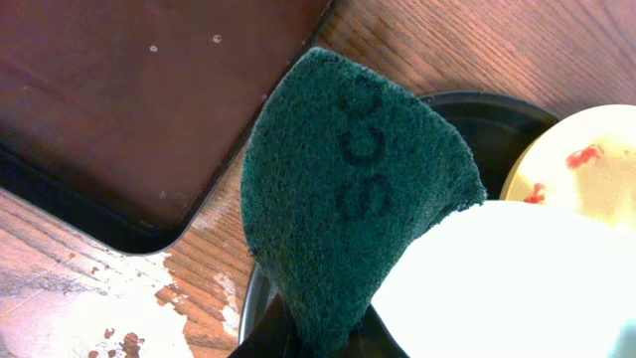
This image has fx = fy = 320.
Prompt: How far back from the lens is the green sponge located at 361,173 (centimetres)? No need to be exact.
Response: 7 centimetres

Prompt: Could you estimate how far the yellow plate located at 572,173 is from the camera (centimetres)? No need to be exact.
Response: 26 centimetres

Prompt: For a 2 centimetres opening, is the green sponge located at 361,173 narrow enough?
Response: no

